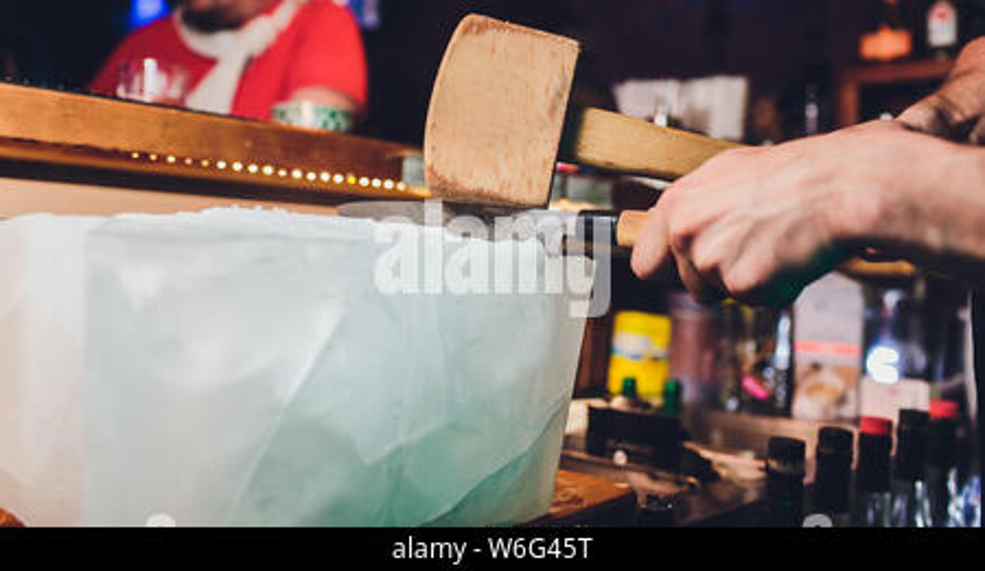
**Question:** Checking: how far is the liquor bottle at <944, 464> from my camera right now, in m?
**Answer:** Roughly 1.272 metres

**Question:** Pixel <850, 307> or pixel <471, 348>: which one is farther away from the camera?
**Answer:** Pixel <850, 307>

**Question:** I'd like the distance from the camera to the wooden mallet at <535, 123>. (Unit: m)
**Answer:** Roughly 0.748 metres

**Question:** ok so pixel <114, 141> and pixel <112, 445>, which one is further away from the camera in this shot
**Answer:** Pixel <114, 141>

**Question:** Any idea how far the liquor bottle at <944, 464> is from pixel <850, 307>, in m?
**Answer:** Roughly 0.351 metres

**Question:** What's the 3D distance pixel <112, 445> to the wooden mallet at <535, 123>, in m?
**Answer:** Roughly 0.333 metres

